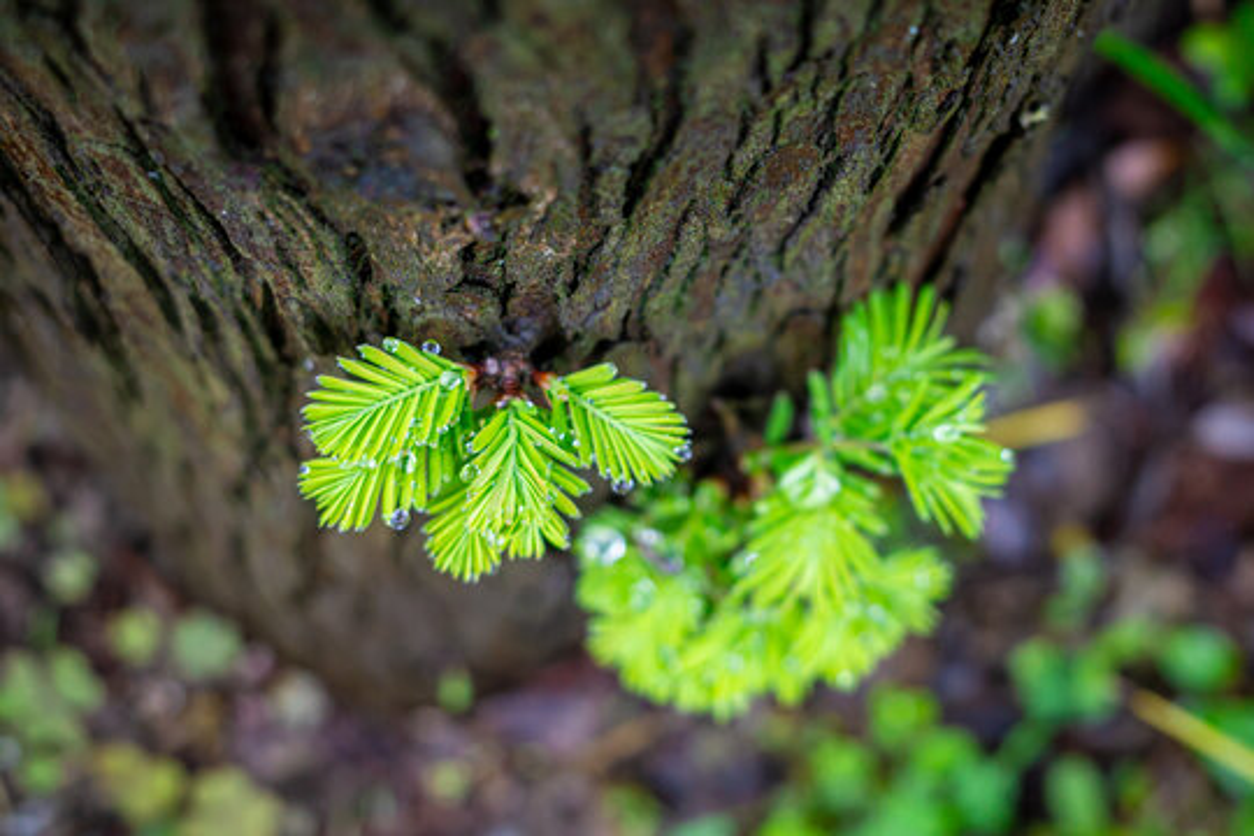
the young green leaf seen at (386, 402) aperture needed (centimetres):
1.4
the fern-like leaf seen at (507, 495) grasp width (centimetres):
1.5
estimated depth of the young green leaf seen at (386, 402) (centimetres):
12.9
